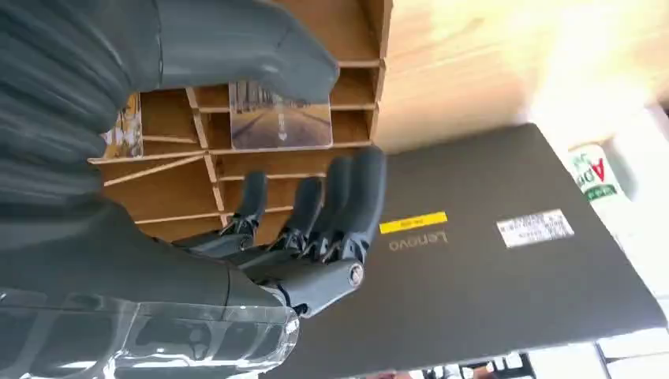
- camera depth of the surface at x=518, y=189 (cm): 35.9
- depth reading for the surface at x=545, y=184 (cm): 35.6
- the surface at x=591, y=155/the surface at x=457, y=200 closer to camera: surface at x=457, y=200
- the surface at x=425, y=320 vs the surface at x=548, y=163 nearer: surface at x=425, y=320
